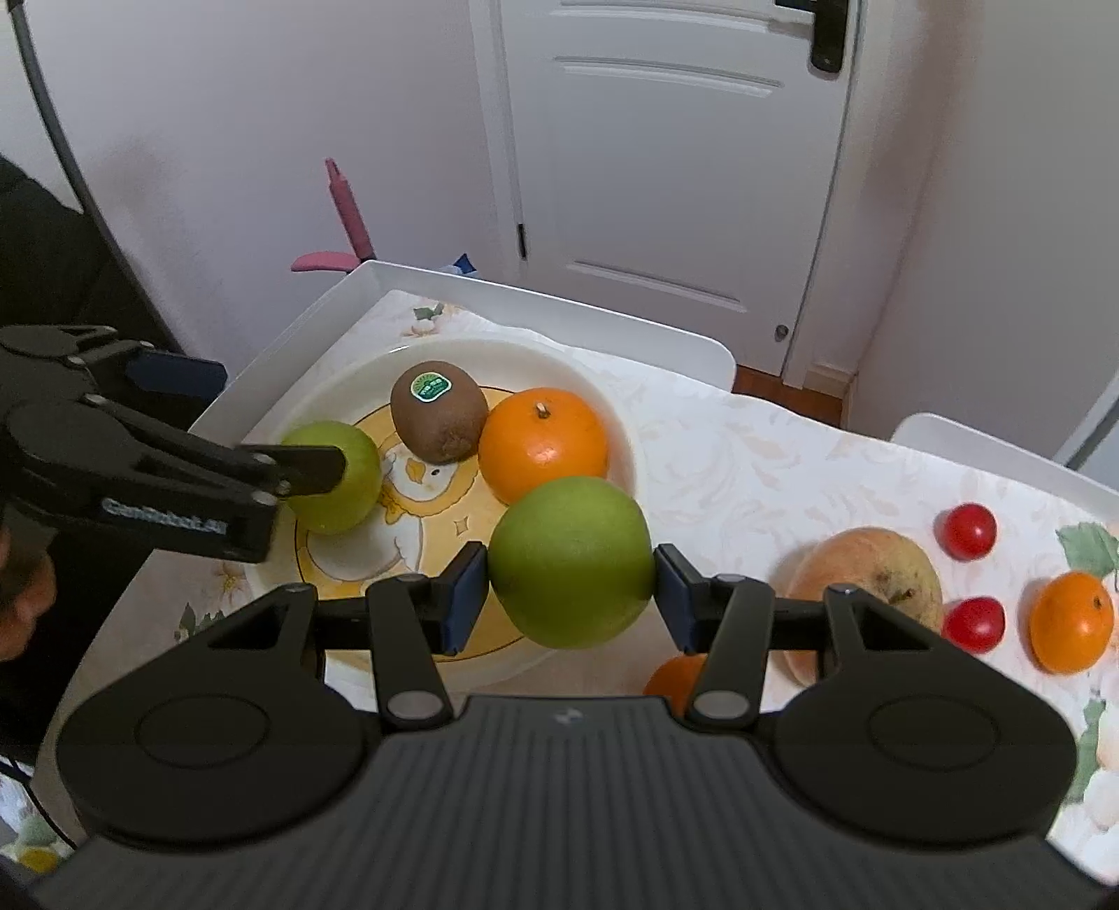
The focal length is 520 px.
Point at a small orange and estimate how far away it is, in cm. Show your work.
Location: (542, 434)
Edges: (478, 459), (600, 423)
Size in pixels = sqrt((600 - 478)^2 + (459 - 423)^2) = 127 px
Real size ≈ 5.7 cm
Depth = focal length * real size / size in pixels = 520 * 5.7 / 127 = 23.3 cm
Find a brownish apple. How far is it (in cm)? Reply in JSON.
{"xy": [880, 561], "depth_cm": 16.5}
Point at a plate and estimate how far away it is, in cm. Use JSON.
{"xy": [429, 509], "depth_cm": 25.6}
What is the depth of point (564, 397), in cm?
23.7
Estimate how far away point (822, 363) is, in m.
1.25
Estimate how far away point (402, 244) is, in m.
1.04
